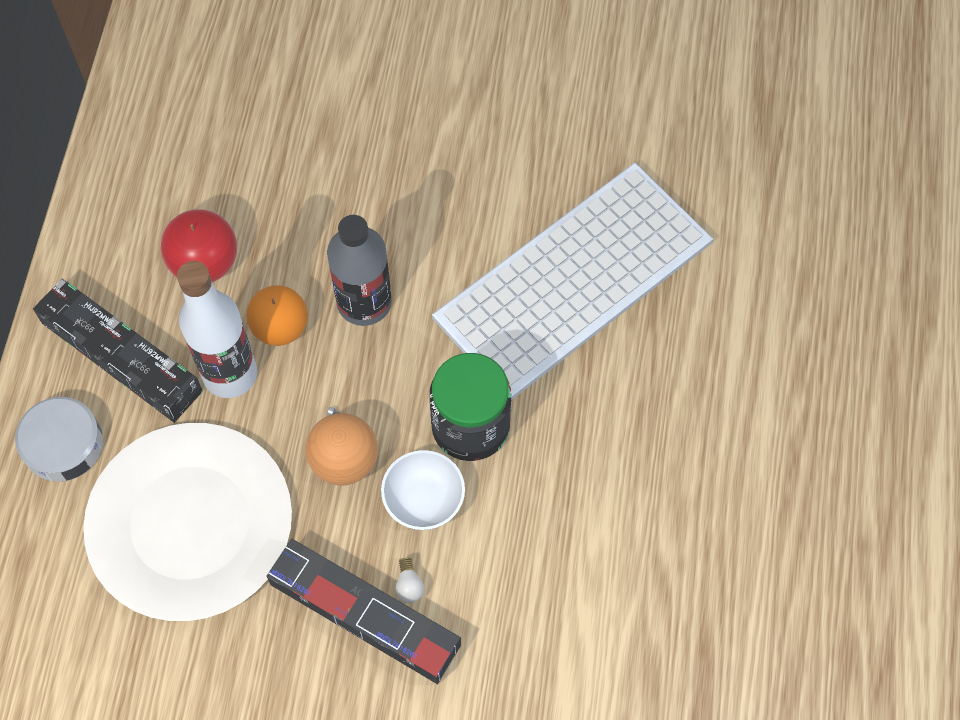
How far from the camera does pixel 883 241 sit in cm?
169.4

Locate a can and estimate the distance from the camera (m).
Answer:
(59, 439), 1.557 m

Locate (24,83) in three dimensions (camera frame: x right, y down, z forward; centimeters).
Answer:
(-63.4, -38.5, 209.3)

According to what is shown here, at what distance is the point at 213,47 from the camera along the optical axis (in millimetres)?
1798

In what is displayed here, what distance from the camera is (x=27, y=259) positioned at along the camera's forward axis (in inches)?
86.53

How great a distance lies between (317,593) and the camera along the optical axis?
149.0 centimetres

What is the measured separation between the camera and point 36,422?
1565mm

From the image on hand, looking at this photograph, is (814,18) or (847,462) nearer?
(847,462)

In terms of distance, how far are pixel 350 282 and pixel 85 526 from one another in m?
0.369

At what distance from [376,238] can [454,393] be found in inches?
7.21

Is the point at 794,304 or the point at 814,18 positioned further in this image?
the point at 814,18

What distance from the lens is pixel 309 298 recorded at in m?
1.663

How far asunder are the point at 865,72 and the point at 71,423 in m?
0.998

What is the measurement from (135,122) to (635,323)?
629 millimetres

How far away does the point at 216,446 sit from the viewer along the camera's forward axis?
5.184 feet

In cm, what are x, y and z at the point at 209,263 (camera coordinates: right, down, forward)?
(-29.0, -10.4, 161.4)

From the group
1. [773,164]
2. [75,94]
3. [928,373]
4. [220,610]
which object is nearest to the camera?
[220,610]

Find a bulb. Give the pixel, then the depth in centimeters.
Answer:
[408,582], 150.3 centimeters

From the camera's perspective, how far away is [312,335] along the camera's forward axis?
1.645 meters
